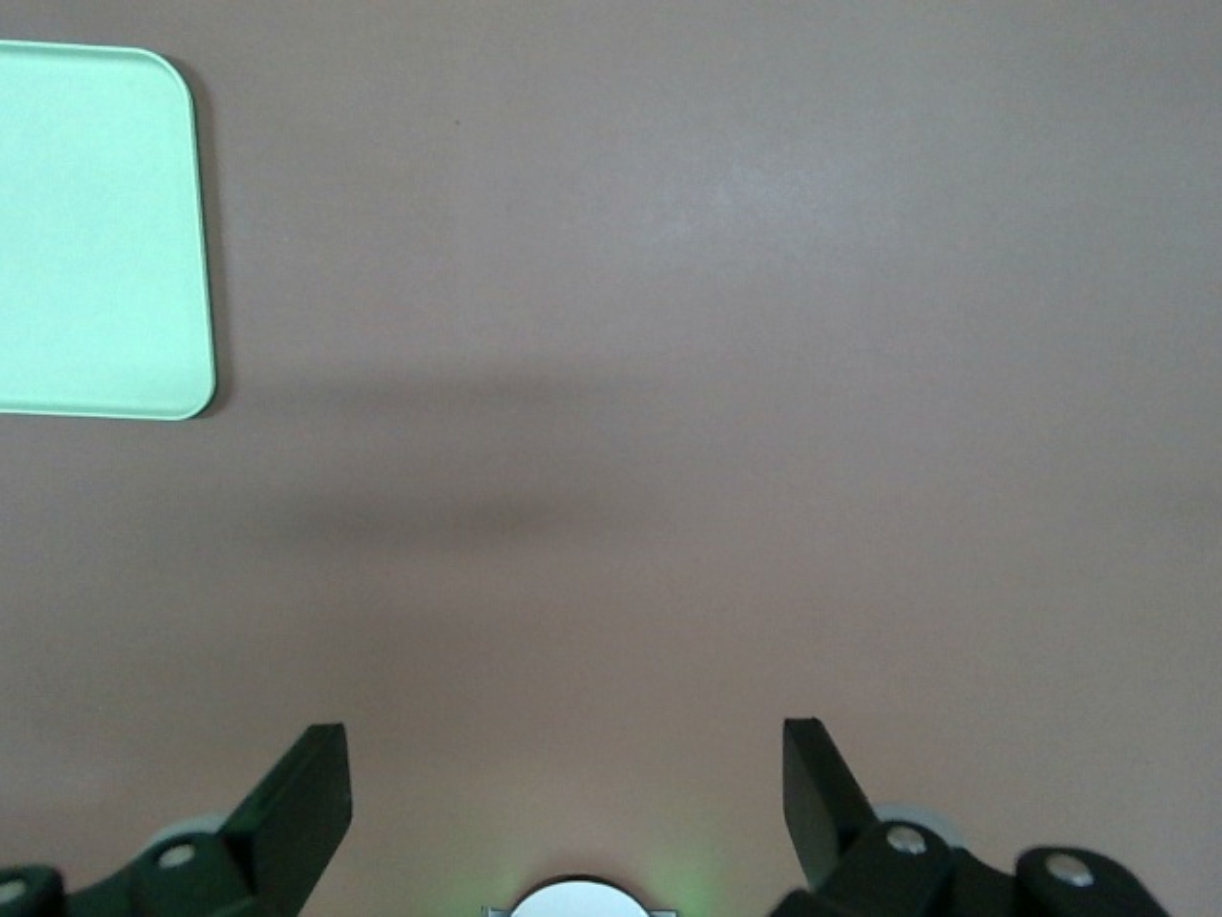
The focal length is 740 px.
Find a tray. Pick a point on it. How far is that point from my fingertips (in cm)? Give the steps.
Where the fingertips would meet: pixel (567, 730), depth: about 16.4 cm
Tray: pixel (104, 268), depth: about 55.8 cm
Forward = object depth - fingertip depth = 55.8 - 16.4 = 39.4 cm
Right of the fingertips: about -37.9 cm
Down from the fingertips: about -20.7 cm
Straight-line distance = sqrt(forward^2 + right^2 + down^2) = sqrt(39.4^2 + (-37.9)^2 + (-20.7)^2) = 58.5 cm
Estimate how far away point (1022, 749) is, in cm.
65.7
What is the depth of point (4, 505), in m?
0.604
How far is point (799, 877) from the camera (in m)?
0.692
